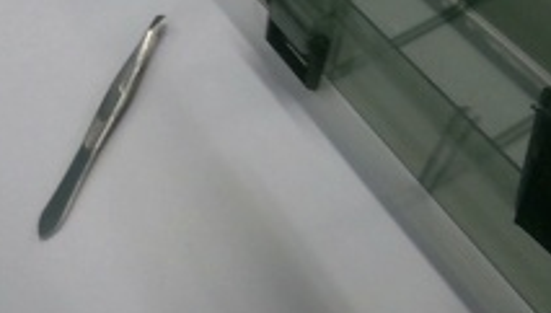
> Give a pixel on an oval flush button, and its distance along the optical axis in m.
I can't see the oval flush button here.
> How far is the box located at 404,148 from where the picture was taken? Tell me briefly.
About 0.172 meters from the camera.
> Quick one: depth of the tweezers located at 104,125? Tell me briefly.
Estimated at 0.180 meters.
